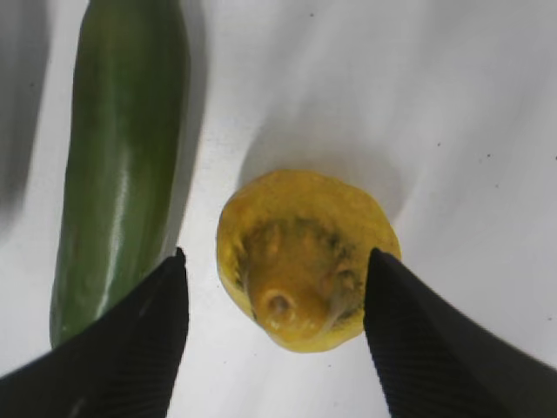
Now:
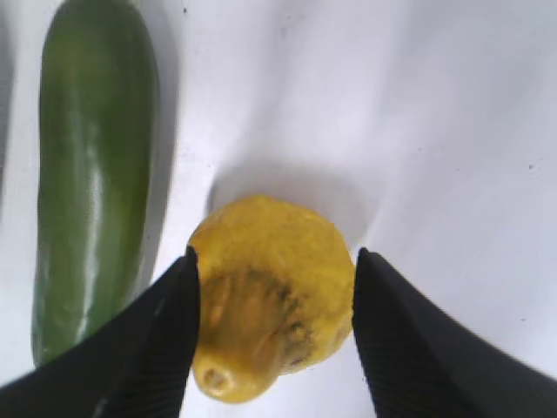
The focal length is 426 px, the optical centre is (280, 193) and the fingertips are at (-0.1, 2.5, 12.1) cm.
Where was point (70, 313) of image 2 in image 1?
[91, 289]
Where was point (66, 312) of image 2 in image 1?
[88, 288]
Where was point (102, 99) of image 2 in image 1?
[136, 70]
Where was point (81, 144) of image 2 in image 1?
[113, 113]
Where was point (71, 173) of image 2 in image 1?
[102, 144]
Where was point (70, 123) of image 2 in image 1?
[105, 92]
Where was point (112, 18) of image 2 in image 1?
out of view
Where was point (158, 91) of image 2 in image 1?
[189, 69]
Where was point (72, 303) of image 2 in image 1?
[94, 278]
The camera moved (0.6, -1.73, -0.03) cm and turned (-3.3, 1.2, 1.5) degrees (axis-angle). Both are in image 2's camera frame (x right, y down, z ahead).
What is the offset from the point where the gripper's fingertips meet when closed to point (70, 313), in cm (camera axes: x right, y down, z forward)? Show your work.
Same point in image 1: (91, 289)
Lens distortion: small
Without the rotation = (91, 289) rotated by (3.3, -1.2, -1.5) degrees = (85, 269)
Shift in y = 269 − 313 = -44 px
Pixels from centre = 269 − 193 = 76 px
Depth = (focal length × move down − pixels from centre × move ahead) / shift = (426 × (-1.73) − 76 × (-0.03)) / (-44) = (-736.98 − (-2.28)) / (-44) = -734.7 / (-44) = 16.7 cm
Right of the camera = (x − centre x) × depth / focal length = (70 − 280) × 16.7 / 426 = -8.2 cm
Down from the camera = (y − centre y) × depth / focal length = (313 − 193) × 16.7 / 426 = 4.7 cm
From the fingertips = (right, down, depth) − fingertips = (-8.2, 4.7, 16.7) − (-0.1, 2.5, 12.1) = (-8.1, 2.2, 4.6) cm
Between the fingers? no
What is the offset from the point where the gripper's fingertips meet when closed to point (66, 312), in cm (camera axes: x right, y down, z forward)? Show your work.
Same point in image 1: (88, 288)
Lens distortion: small
Without the rotation = (88, 288) rotated by (3.3, -1.2, -1.5) degrees = (82, 268)
Shift in y = 268 − 312 = -44 px
Pixels from centre = 268 − 193 = 75 px
Depth = (focal length × move down − pixels from centre × move ahead) / shift = (426 × (-1.73) − 75 × (-0.03)) / (-44) = (-736.98 − (-2.25)) / (-44) = -734.73 / (-44) = 16.7 cm
Right of the camera = (x − centre x) × depth / focal length = (66 − 280) × 16.7 / 426 = -8.4 cm
Down from the camera = (y − centre y) × depth / focal length = (312 − 193) × 16.7 / 426 = 4.7 cm
From the fingertips = (right, down, depth) − fingertips = (-8.4, 4.7, 16.7) − (-0.1, 2.5, 12.1) = (-8.3, 2.2, 4.6) cm
Between the fingers? no
